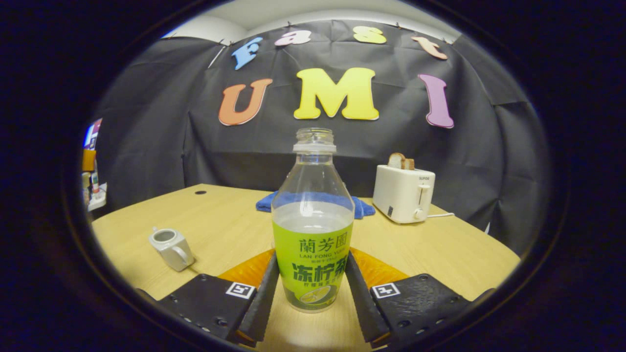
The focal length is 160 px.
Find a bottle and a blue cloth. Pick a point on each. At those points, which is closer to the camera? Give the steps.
Bottle: at (311, 203), depth: about 9.9 cm
Blue cloth: at (364, 209), depth: about 47.1 cm
Comparison: 9.9 < 47.1
Answer: bottle
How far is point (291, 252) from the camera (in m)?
0.098
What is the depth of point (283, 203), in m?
0.103
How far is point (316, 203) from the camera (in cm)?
9.9
